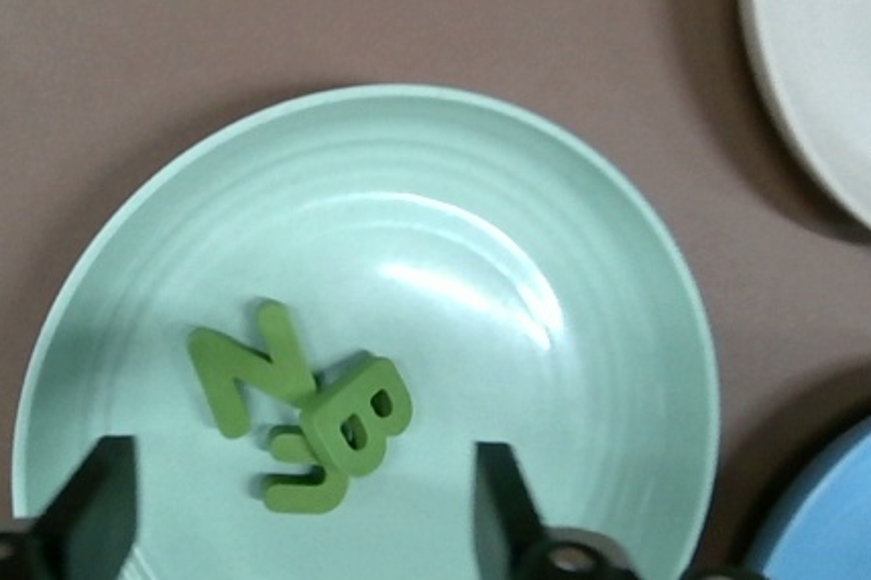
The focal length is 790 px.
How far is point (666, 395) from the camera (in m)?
0.24
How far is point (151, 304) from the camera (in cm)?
21.3
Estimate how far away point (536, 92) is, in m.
0.25
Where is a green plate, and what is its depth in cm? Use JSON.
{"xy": [436, 230], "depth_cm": 23.3}
